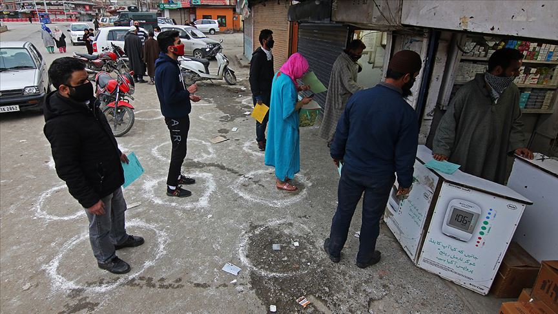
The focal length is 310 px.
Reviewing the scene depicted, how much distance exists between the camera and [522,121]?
4.50 metres

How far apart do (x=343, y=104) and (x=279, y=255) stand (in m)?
2.48

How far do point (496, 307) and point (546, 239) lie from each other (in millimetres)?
702

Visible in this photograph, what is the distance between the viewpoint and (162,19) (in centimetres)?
3058

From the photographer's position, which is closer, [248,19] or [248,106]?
[248,106]

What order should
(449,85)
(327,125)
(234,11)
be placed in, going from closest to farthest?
(449,85), (327,125), (234,11)

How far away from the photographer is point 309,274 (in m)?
2.84

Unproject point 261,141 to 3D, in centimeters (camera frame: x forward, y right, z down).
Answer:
(553, -31, -29)

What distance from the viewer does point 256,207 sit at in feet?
12.7

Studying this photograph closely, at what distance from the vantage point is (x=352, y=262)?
2.99 metres

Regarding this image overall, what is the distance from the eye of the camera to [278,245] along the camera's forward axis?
3.20 meters

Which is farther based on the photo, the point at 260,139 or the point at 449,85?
the point at 260,139

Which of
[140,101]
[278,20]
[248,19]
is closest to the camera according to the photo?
[140,101]

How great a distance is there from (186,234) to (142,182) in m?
1.50

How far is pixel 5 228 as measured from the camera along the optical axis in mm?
3412

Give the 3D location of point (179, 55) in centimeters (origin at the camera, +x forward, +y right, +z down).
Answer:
(363, -117, -120)

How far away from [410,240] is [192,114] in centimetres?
599

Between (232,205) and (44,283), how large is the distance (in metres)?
1.95

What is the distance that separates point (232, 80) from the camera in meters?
10.6

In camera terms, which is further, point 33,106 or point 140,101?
point 140,101

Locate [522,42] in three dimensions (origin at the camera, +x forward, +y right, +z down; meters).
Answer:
(3.88, 3.08, -1.45)

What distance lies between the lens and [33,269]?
284 cm

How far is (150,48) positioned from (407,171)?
30.2ft
